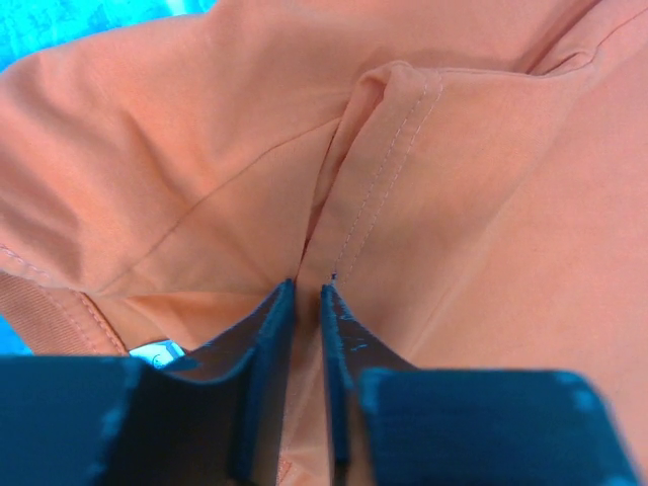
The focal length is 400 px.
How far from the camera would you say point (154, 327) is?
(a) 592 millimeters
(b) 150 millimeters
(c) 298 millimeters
(b) 150 millimeters
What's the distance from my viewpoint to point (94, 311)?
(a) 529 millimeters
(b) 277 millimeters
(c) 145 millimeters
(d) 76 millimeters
(c) 145 millimeters
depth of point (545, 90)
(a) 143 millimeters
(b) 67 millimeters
(a) 143 millimeters
